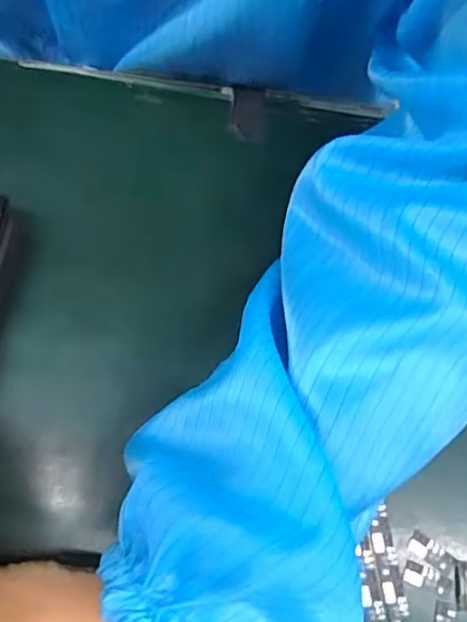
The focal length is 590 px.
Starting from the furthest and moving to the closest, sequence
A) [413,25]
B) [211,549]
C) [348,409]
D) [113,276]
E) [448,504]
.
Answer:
[113,276] → [448,504] → [413,25] → [348,409] → [211,549]

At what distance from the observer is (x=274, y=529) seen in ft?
0.553

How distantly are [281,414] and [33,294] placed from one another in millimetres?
154

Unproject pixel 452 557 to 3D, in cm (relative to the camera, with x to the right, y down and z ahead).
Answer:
(9.0, 10.3, 25.1)

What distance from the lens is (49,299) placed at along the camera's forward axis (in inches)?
11.21

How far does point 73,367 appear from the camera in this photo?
27.9 centimetres

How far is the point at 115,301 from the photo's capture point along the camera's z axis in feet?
0.943

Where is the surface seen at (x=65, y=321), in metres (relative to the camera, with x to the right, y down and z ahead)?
(-0.083, 0.005, 0.284)

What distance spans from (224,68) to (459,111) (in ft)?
0.409

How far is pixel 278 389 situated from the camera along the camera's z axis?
19.4 centimetres

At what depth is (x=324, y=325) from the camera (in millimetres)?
207

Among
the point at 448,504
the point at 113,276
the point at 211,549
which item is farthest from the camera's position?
the point at 113,276

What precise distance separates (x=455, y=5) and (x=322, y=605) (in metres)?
0.198

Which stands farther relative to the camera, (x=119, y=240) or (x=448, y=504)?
(x=119, y=240)

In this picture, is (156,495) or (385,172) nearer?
(156,495)

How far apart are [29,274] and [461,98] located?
7.83 inches

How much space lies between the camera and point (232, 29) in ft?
0.851

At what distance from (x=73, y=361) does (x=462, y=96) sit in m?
0.194

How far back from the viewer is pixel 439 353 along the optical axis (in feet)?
0.659

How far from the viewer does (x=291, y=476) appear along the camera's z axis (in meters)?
0.177

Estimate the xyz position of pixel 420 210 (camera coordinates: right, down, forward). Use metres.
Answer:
(0.064, -0.035, 0.216)

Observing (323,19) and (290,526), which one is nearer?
(290,526)

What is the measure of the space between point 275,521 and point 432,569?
0.114 meters
